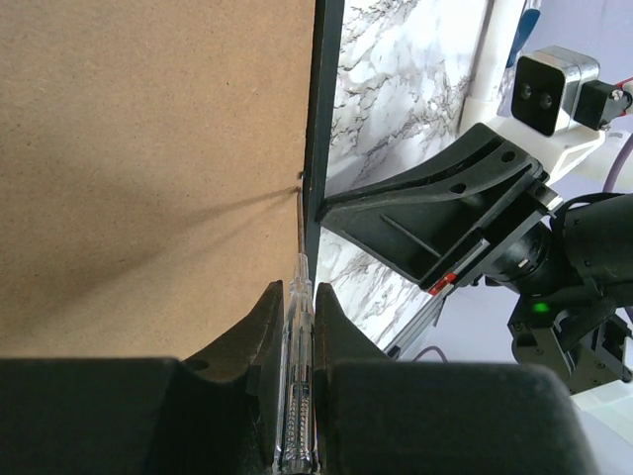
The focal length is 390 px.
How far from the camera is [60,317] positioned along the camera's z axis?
0.130 meters

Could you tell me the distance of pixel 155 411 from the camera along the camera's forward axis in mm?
31

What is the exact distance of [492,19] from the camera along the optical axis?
1.190 ft

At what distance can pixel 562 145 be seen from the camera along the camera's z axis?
0.231 meters

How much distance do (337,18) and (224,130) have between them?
0.253 ft

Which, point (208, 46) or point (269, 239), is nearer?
point (208, 46)

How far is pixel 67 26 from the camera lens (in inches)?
4.00

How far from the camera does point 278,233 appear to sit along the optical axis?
0.213 m

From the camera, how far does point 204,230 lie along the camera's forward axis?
0.168 metres

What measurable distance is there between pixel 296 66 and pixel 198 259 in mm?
97

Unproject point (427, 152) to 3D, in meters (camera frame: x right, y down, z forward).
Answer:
(0.106, -0.088, 0.382)

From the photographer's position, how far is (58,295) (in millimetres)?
127

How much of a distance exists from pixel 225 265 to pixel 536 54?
8.76 inches

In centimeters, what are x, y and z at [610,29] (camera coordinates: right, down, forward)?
(38.7, -28.3, 51.1)

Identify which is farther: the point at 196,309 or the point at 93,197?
the point at 196,309

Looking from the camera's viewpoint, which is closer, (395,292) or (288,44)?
(288,44)

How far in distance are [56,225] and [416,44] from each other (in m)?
0.255
